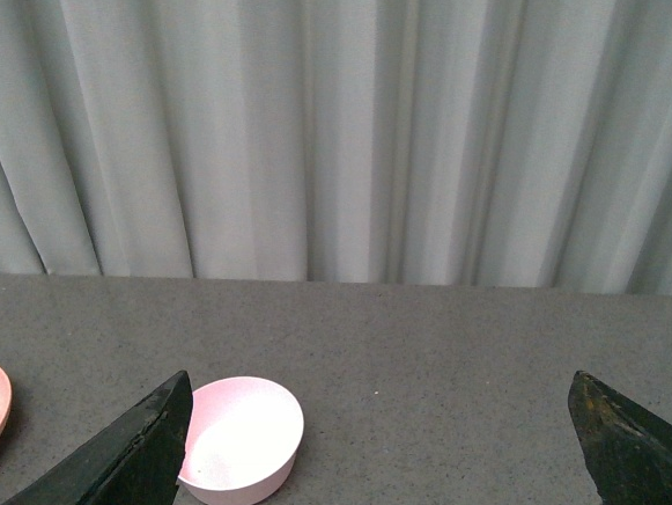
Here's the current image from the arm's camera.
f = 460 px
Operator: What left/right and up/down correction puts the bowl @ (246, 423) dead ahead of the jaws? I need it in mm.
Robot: 97 mm left, 289 mm down
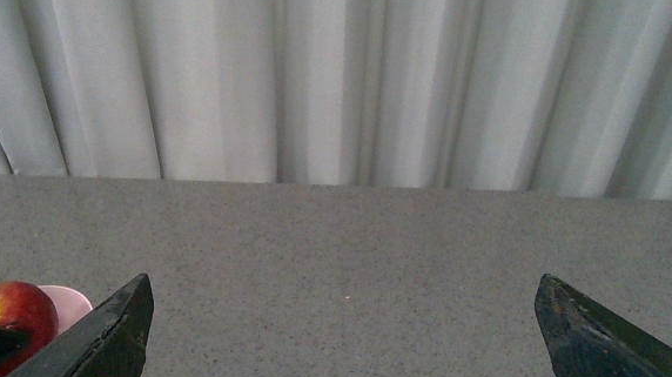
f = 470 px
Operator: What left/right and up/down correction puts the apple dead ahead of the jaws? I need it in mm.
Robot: 235 mm left, 205 mm down
